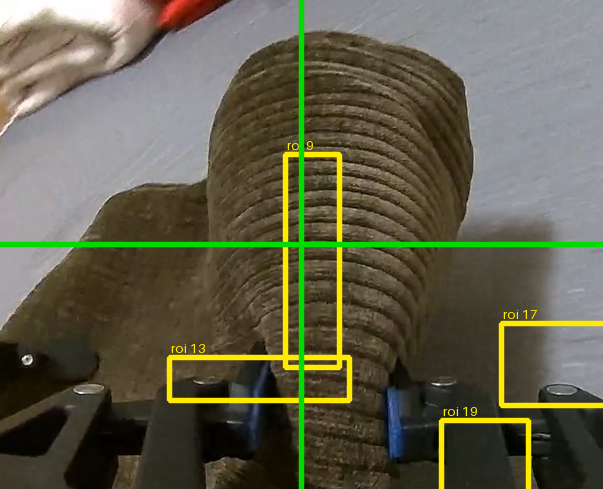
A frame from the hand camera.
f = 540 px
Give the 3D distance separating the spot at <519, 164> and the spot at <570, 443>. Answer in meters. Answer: around 0.303 metres
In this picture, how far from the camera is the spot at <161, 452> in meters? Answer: around 0.073 metres
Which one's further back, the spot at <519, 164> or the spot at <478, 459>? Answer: the spot at <519, 164>
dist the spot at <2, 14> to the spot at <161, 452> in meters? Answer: around 1.219 metres
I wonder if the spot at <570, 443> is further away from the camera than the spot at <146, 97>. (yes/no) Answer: no
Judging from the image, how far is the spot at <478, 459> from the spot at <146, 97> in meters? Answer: around 0.835 metres
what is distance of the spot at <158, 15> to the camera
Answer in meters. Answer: around 0.955 metres
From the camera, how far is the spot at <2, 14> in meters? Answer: around 0.965 metres
